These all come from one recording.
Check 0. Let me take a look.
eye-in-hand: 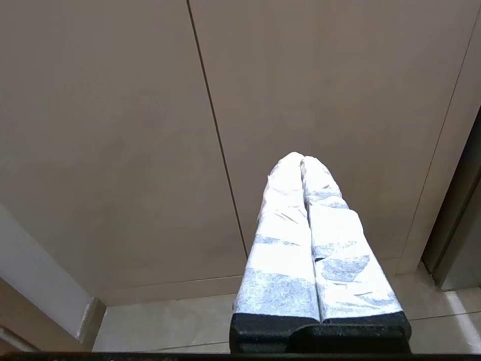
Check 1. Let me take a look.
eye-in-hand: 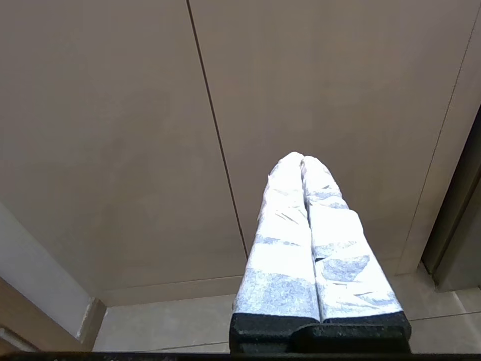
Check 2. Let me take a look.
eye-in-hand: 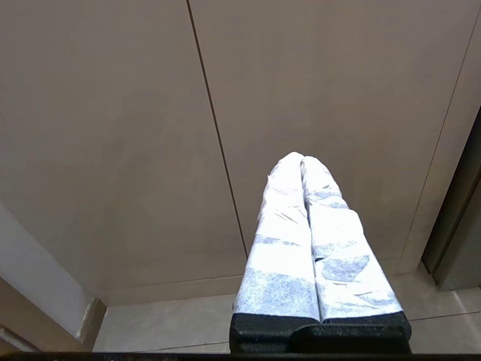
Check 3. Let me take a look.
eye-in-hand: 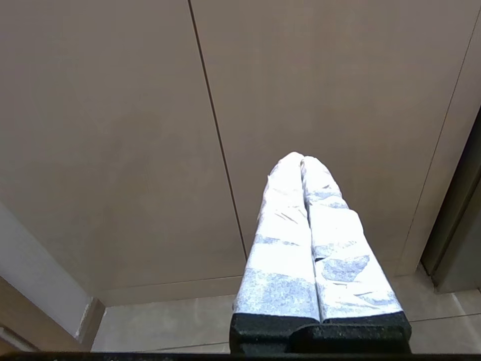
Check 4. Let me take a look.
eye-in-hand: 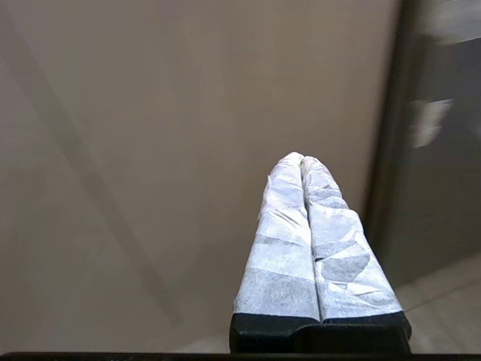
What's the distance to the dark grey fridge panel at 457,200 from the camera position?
28.8 inches from the camera.
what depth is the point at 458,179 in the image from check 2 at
29.2 inches from the camera.
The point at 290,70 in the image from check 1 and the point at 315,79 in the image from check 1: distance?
roughly 2.0 inches
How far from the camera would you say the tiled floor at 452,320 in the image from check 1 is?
That's 33.9 inches.
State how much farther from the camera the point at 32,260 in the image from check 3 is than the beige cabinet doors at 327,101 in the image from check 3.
Something like 10.5 inches.
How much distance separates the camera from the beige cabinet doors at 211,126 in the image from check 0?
25.2 inches.
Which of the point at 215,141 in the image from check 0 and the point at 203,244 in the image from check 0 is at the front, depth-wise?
The point at 215,141 in the image from check 0, by the look of it.
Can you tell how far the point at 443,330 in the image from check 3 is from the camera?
Around 33.6 inches.
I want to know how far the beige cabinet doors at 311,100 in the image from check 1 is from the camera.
23.7 inches, roughly.
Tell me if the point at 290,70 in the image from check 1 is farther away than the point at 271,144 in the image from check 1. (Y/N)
N.
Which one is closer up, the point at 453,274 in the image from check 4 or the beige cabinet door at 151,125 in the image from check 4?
That's the beige cabinet door at 151,125 in the image from check 4.
